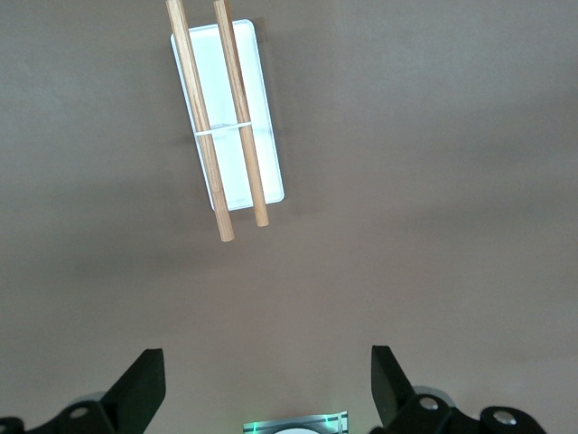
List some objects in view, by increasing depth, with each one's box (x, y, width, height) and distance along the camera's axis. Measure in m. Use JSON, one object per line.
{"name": "wooden stick", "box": [166, 0, 69, 241], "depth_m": 0.350}
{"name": "wooden stick", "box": [214, 0, 54, 227], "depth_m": 0.410}
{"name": "white plastic tray", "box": [171, 20, 113, 190], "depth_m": 0.449}

